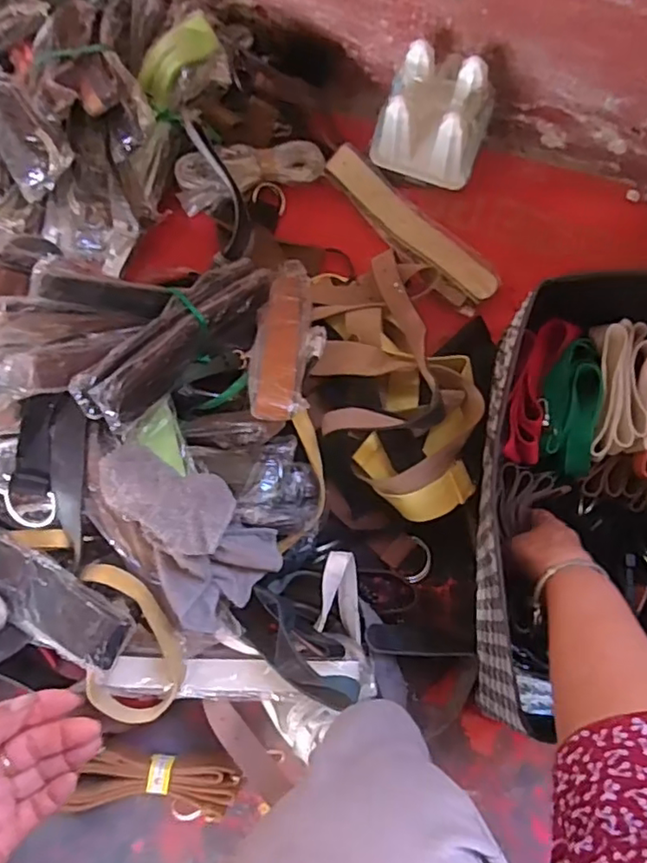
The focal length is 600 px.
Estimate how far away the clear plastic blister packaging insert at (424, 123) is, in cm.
68.9
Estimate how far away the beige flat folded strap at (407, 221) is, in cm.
72.7
